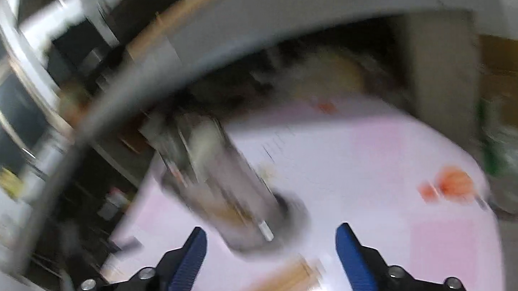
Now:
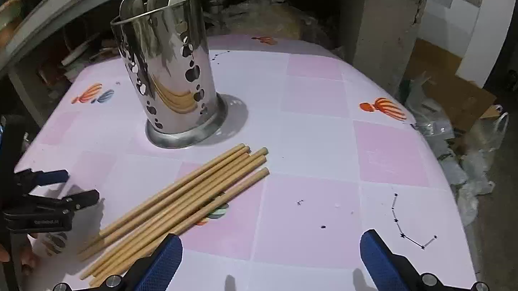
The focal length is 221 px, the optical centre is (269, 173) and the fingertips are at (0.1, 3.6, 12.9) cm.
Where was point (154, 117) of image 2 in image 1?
[217, 230]
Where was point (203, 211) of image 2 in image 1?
out of view
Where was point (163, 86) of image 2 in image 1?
[211, 205]
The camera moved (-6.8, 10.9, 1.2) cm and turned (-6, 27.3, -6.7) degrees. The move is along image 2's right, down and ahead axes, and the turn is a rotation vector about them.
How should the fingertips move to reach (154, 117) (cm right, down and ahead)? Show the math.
In image 1: (217, 230)
Lens distortion: too large to triangulate
Estimated depth ≈ 22.8 cm
Right of the camera ≈ -13.4 cm
Down from the camera ≈ -6.6 cm
Offset = (right, down, depth) − fingertips = (-13.4, -6.6, 22.8) − (0.1, 3.6, 12.9) = (-13.5, -10.2, 9.9) cm
Between the fingers? no
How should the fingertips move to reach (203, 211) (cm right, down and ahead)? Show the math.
In image 1: out of view, so can't triangulate
Estimated depth ≈ 20.4 cm
Right of the camera ≈ -6.4 cm
Down from the camera ≈ 3.7 cm
Offset = (right, down, depth) − fingertips = (-6.4, 3.7, 20.4) − (0.1, 3.6, 12.9) = (-6.5, 0.1, 7.5) cm
Between the fingers? no
